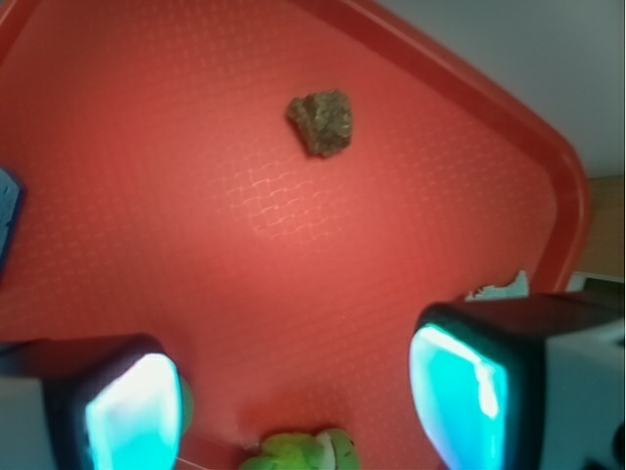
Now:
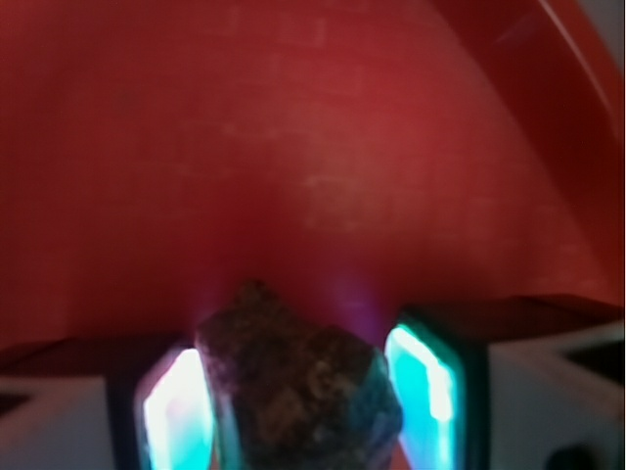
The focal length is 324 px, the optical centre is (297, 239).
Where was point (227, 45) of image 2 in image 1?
[246, 48]
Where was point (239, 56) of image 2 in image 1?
[251, 49]
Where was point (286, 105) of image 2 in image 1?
[270, 59]
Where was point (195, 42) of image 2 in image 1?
[236, 50]
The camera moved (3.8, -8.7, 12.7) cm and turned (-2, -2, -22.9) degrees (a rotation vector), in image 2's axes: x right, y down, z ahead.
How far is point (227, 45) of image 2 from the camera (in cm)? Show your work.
Same point in image 1: (246, 48)
Lens distortion: too large to triangulate
Depth by eye: about 6.0 cm
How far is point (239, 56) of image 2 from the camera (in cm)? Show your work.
Same point in image 1: (251, 49)
Lens distortion: small
With the camera's turn undone = (251, 49) rotated by (2, 2, 22.9) degrees = (343, 33)
Disparity in x = 343 - 239 = 104 px
Pixels from centre = 343 - 297 = 46 px
Depth = (focal length * move right - pixels from centre * move ahead) / disparity = (324 * 3.8 - 46 * 12.7) / 104 = (1231.2 - 584.2) / 104 = 647 / 104 = 6.2 cm
